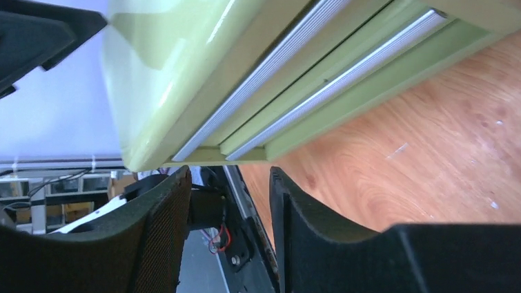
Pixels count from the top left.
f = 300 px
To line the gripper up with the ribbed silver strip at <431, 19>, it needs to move 10.3 centimeters right.
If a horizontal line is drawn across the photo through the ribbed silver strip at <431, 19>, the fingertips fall below it.
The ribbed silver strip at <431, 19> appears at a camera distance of 15.1 centimeters.
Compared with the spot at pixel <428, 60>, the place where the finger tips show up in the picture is lower.
